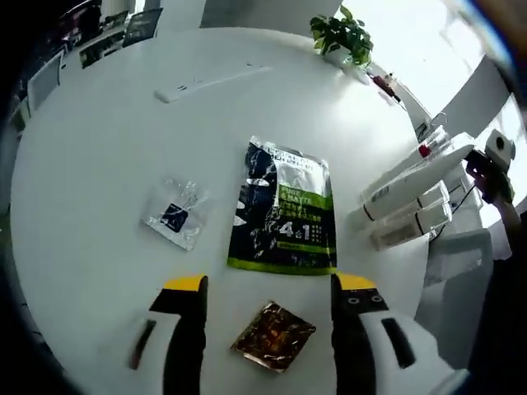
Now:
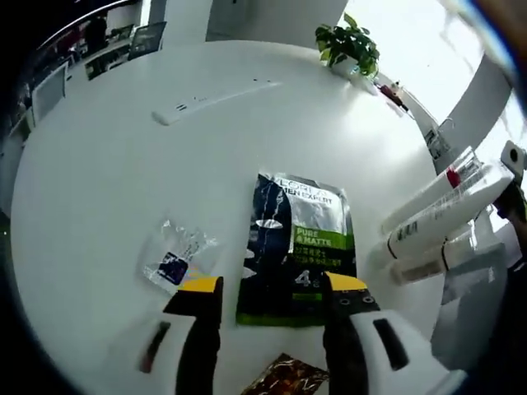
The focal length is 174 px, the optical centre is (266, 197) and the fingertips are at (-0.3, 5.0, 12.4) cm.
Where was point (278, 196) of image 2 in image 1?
[266, 160]
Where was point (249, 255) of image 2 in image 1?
[240, 206]
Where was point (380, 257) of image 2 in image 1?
[359, 221]
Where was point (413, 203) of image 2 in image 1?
[389, 174]
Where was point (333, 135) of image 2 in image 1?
[322, 116]
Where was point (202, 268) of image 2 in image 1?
[199, 216]
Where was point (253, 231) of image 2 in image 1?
[244, 187]
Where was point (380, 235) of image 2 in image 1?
[359, 202]
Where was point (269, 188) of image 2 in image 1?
[258, 154]
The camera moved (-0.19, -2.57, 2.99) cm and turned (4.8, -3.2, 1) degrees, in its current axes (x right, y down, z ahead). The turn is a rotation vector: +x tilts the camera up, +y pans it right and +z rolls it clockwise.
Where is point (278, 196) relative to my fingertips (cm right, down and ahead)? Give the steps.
Match in image 1: (266, 160)
Lens distortion: small
Without the rotation = (266, 160) rotated by (-4.8, 3.2, -1) degrees = (275, 175)
Shift in y = 175 − 196 = -21 px
Pixels from centre = 175 − 197 = -22 px
Depth = (focal length × move down − pixels from centre × move ahead) / shift = (174 × (-2.57) − (-22) × 2.99) / (-21) = (-447.18 − (-65.78)) / (-21) = -381.4 / (-21) = 18.2 cm
Right of the camera = (x − centre x) × depth / focal length = (278 − 266) × 18.2 / 174 = 1.3 cm
Down from the camera = (y − centre y) × depth / focal length = (196 − 197) × 18.2 / 174 = -0.1 cm
Offset = (right, down, depth) − fingertips = (1.3, -0.1, 18.2) − (-0.3, 5.0, 12.4) = (1.6, -5.1, 5.8) cm
Between the fingers? no
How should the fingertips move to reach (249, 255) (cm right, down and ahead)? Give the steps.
Match in image 1: (240, 206)
Lens distortion: small
Without the rotation = (240, 206) rotated by (-4.8, 3.2, -1) degrees = (250, 221)
Shift in y = 221 − 255 = -34 px
Pixels from centre = 221 − 197 = 24 px
Depth = (focal length × move down − pixels from centre × move ahead) / shift = (174 × (-2.57) − 24 × 2.99) / (-34) = (-447.18 − 71.76) / (-34) = -518.94 / (-34) = 15.3 cm
Right of the camera ≈ -1.5 cm
Down from the camera ≈ 5.3 cm
Offset = (right, down, depth) − fingertips = (-1.5, 5.3, 15.3) − (-0.3, 5.0, 12.4) = (-1.2, 0.3, 2.9) cm
Between the fingers? no
